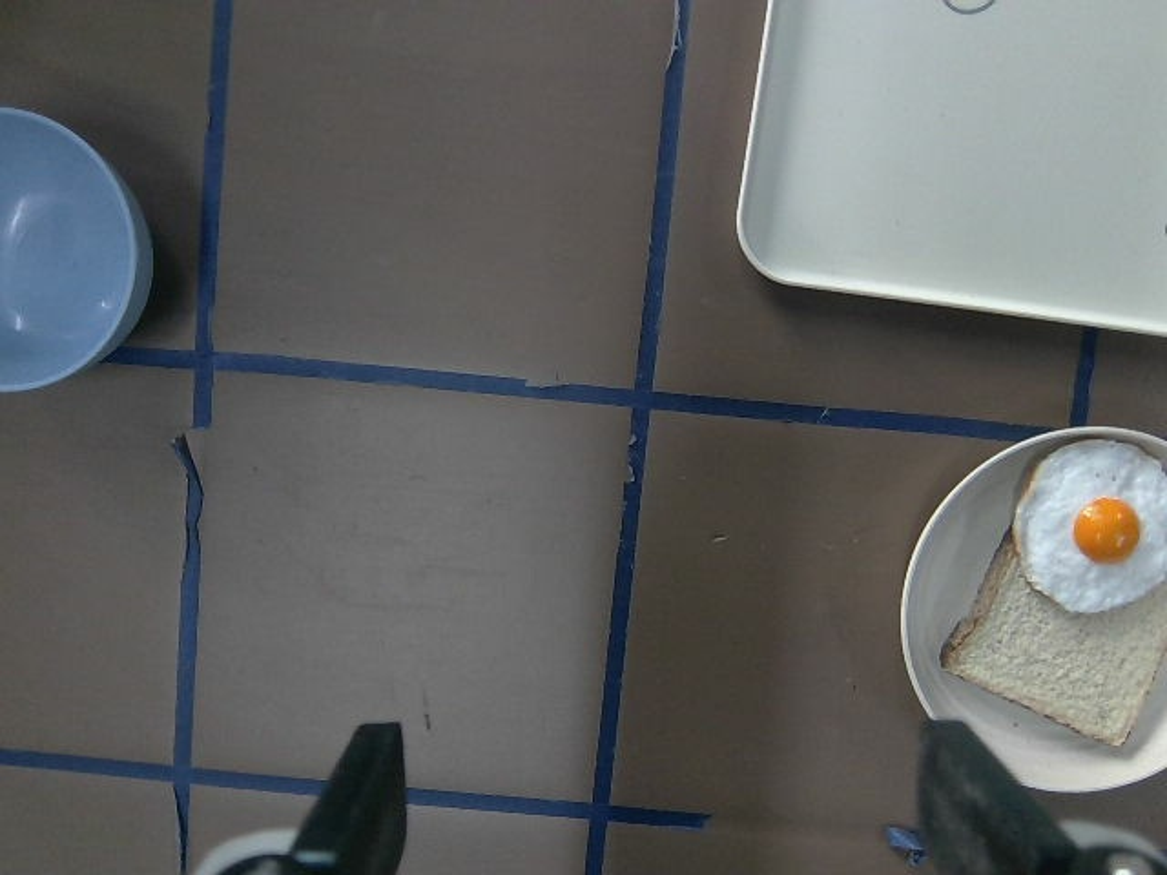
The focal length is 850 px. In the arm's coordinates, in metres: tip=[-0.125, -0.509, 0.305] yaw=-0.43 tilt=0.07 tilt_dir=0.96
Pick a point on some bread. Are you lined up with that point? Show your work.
Bread: pixel (1080, 669)
Going straight down, the gripper lands at: (609, 518)
Offset right in the picture ≈ 0.253 m
Offset up in the picture ≈ -0.086 m
Picture right, in the arm's axes = (cos(yaw), sin(yaw)) = (cos(-0.43), sin(-0.43)) = (0.909, -0.417)
Picture up, in the arm's axes = (-sin(yaw), cos(yaw)) = (0.417, 0.909)
Move = offset right × picture right + offset up × picture up = 0.253 × (0.909, -0.417) + (-0.086) × (0.417, 0.909) = (0.194, -0.184) m
Target = tip + move = (-0.125, -0.509) + (0.194, -0.184) = (0.069, -0.693) m
Distance to move = √(0.194² + (-0.184)²) = 0.267 m
Lined up (within 0.02 m)? 0.267 ≥ 0.02, so no
